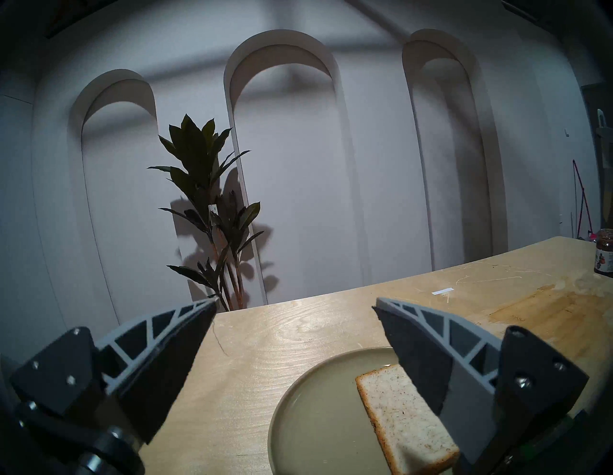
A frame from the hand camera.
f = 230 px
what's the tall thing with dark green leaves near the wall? a leafy plant
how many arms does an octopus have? eight arms
Seen from the camera, which is farther off, the bread at (x=405, y=421) or the surface at (x=294, y=133)? Answer in a sentence. It's the surface at (x=294, y=133).
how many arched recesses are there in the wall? three
How far from the camera would you say the plate at (x=315, y=415) is? Answer in a sentence. That's 0.7 ft.
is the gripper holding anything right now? no, its jaws are open with nothing gripped between them.
